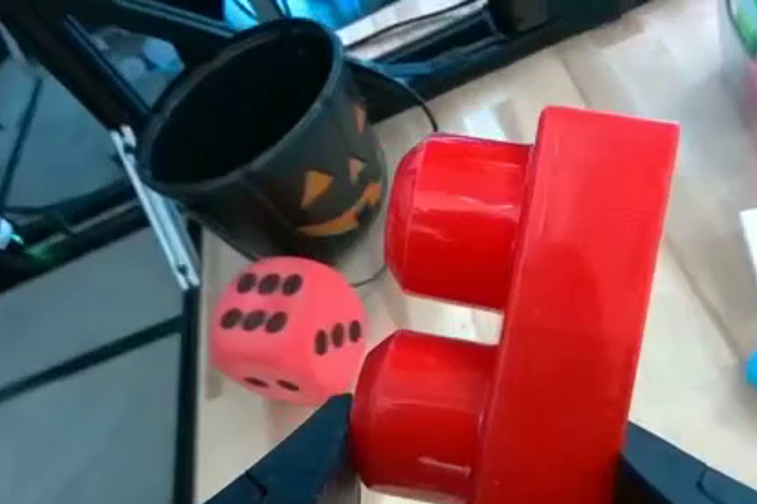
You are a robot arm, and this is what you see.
From the viewpoint of this photo, the pink-red die is 0.377 m away.
The estimated distance from the pink-red die at x=288, y=336 to the red block at x=523, y=222 is 0.311 m.
The span of the pink-red die from edge to edge is 0.108 m.
